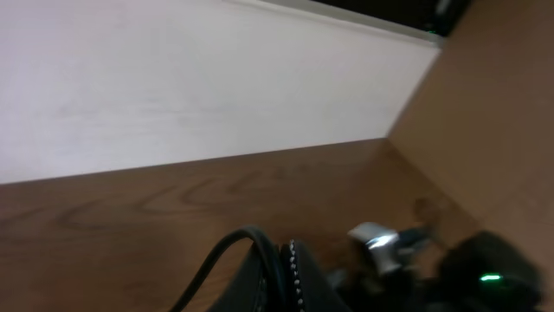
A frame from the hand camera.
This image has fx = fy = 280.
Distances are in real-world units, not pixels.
Q: how far apart the spot at (23, 28) and the spot at (507, 30)
A: 1026 mm
Q: how far away is the spot at (198, 263) from the camera in this shot
A: 481 mm
Q: How much farther than the spot at (160, 68) is the spot at (479, 56) from the camera?
A: 314 mm
Q: Give the depth of the spot at (507, 30) relative to the camera.
A: 741 mm
Q: distance camera the spot at (23, 28)
A: 359 mm
Q: Estimate the distance from the camera to the spot at (299, 91).
A: 693 mm
Q: How far from the camera would you say the spot at (70, 284) is?
A: 395 mm
